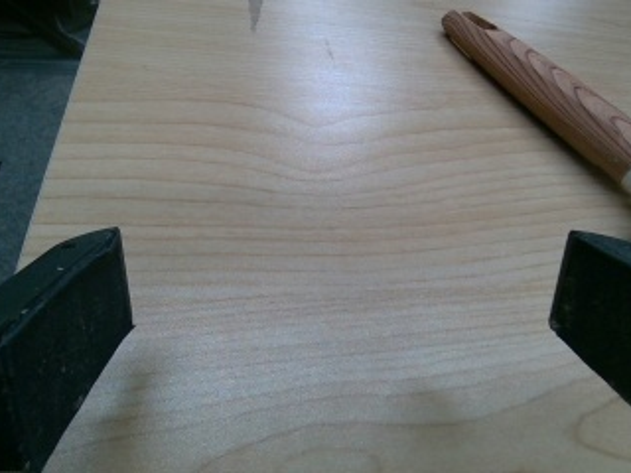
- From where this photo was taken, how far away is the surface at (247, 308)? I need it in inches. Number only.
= 4.6
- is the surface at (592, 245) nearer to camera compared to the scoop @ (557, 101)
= Yes
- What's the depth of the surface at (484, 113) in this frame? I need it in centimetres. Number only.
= 18.8
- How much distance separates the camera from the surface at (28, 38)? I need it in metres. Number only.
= 1.315
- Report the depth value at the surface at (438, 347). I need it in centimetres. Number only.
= 12.0
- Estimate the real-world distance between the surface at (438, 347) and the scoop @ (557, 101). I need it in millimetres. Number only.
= 121
